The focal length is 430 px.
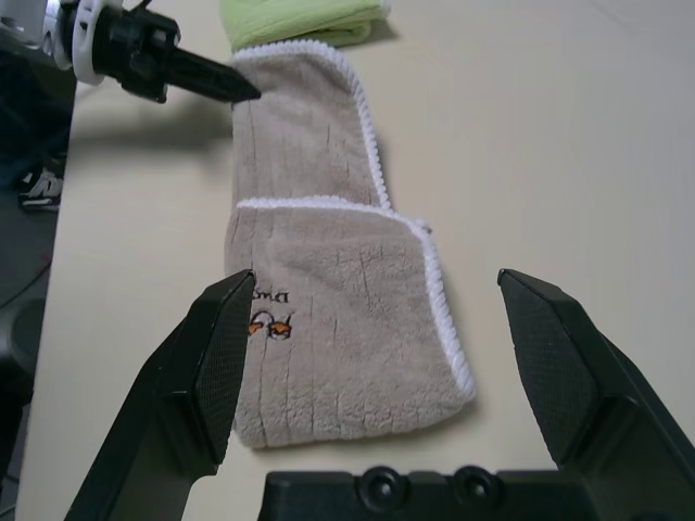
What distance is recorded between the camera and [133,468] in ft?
0.217

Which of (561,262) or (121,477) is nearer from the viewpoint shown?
(121,477)

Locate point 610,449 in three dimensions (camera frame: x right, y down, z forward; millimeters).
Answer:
(50, 36, 79)

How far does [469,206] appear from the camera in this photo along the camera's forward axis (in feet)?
1.032

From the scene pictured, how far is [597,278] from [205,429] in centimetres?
27.0

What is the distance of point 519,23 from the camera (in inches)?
16.83

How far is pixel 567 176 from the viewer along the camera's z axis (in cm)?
32.4

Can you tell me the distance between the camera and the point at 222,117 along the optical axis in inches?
15.06

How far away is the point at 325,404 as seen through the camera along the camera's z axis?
22.6 centimetres

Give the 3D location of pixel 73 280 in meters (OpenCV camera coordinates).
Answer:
(-0.192, 0.015, 0.303)

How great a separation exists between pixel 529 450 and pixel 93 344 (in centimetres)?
27.4

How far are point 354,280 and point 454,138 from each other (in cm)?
17.3

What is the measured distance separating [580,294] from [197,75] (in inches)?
12.42

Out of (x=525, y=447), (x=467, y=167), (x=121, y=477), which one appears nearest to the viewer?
(x=121, y=477)

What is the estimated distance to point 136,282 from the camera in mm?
301

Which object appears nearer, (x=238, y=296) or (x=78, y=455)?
(x=238, y=296)

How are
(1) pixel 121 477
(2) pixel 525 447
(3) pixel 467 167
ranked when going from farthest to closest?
(3) pixel 467 167, (2) pixel 525 447, (1) pixel 121 477

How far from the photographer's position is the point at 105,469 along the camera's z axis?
0.065 m

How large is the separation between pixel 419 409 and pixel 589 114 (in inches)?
11.63

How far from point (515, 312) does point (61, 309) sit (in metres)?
0.298

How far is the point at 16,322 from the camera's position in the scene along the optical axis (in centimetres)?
40.8

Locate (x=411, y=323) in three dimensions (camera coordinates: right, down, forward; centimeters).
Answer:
(4.0, 3.6, 24.4)

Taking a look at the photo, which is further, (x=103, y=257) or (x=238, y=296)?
(x=103, y=257)
